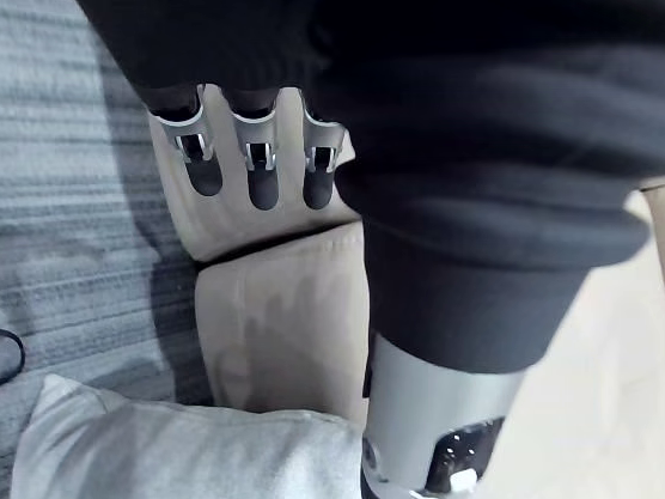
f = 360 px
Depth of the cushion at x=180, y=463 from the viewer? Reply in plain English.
Looks like 9.8 inches.

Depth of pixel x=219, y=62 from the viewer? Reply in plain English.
Looks like 3.1 inches.

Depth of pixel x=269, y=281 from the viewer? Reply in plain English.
Looks like 14.3 inches.

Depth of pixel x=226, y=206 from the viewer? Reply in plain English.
Looks like 16.5 inches.

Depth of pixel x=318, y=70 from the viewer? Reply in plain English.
Looks like 2.7 inches.

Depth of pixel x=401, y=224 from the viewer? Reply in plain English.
Looks like 2.4 inches.

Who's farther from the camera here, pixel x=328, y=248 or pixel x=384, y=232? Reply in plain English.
Pixel x=328, y=248 lies farther out.

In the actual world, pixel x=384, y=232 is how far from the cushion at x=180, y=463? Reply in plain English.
The distance is about 10.4 inches.

